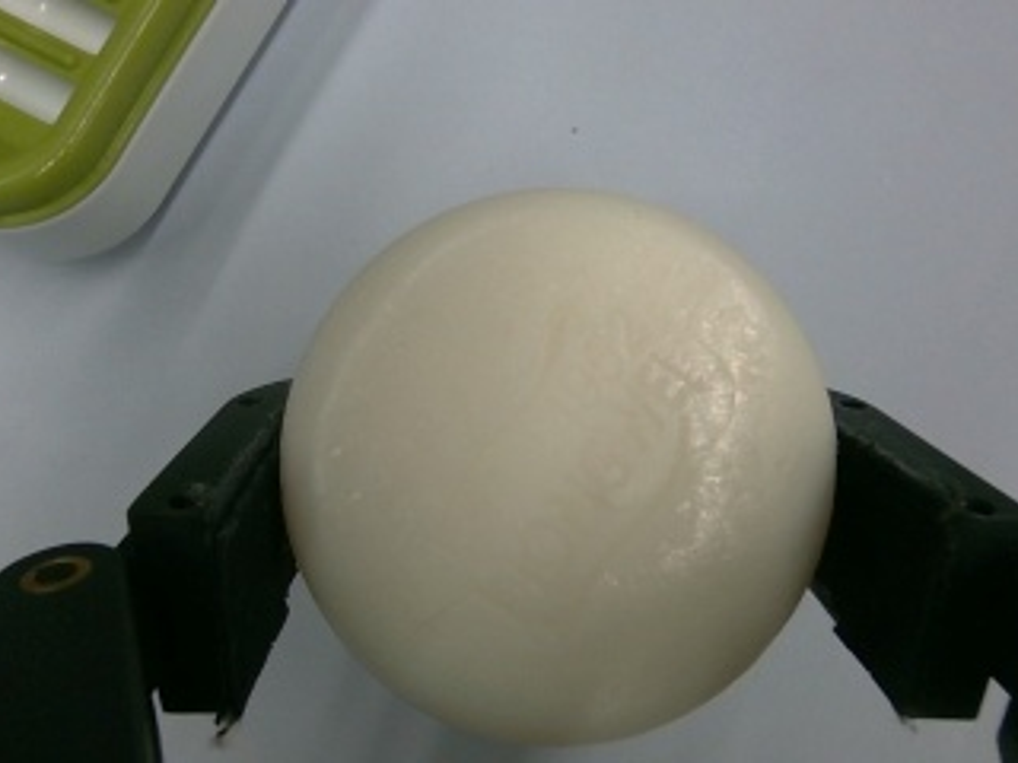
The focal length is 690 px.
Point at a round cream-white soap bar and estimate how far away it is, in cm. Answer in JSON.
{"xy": [561, 440], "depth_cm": 7.2}
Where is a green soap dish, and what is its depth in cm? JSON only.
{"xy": [23, 109], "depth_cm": 14.4}
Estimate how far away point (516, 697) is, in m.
0.071
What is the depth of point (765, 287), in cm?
7.7
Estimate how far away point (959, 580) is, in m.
0.066
